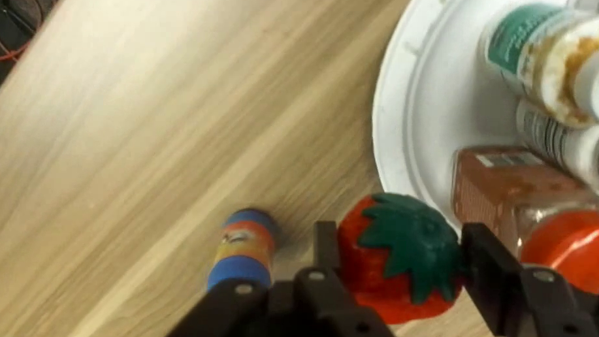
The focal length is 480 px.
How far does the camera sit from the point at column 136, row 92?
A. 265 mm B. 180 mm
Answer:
A.
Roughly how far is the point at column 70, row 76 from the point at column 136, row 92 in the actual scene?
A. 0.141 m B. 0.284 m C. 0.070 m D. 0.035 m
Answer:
D.
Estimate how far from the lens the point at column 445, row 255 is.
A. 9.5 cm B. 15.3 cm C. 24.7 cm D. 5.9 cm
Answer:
B.
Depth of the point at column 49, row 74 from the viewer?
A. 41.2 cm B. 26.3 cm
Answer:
B.
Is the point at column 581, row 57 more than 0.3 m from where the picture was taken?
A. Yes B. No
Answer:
B.
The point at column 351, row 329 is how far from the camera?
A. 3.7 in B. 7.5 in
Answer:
A.
